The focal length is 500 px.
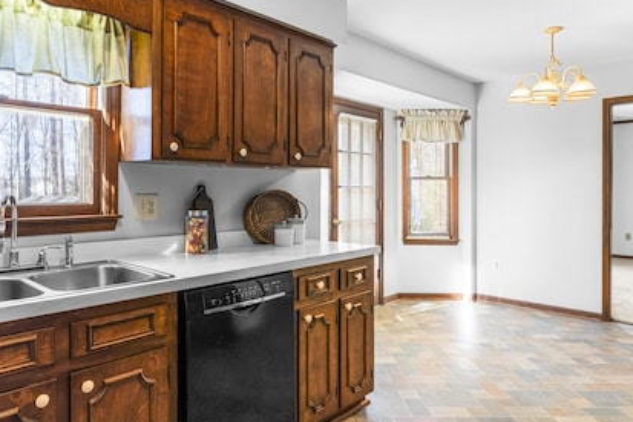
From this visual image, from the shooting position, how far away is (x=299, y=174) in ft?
10.9

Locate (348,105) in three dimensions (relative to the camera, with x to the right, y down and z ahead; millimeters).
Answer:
(302, -1035, 4865)

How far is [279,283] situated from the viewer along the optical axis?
2.25m

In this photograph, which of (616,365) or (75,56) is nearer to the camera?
(75,56)

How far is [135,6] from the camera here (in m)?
2.04

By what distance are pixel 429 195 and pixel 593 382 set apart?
9.02 feet

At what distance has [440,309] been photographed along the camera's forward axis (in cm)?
533

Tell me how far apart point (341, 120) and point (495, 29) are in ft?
5.08

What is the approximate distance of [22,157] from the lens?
2.10 metres

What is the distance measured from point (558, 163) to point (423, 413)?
3.46 m

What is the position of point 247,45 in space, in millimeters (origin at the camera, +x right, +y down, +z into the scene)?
(-360, -854, 2520)

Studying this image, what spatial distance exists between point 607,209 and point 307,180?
3.28 m

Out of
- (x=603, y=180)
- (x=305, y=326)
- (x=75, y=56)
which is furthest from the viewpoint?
(x=603, y=180)

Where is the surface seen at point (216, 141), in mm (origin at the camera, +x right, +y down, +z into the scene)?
(-490, -337, 2378)

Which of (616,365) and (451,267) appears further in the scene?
(451,267)

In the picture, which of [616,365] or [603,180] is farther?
[603,180]

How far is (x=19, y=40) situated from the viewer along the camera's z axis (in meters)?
1.86

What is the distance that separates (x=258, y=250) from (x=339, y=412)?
97 cm

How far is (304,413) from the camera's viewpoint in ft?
7.98

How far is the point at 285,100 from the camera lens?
9.01 ft

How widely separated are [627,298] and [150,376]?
6006 millimetres

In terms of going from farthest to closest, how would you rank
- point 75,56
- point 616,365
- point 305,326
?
point 616,365, point 305,326, point 75,56

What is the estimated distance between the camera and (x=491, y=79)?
555 cm
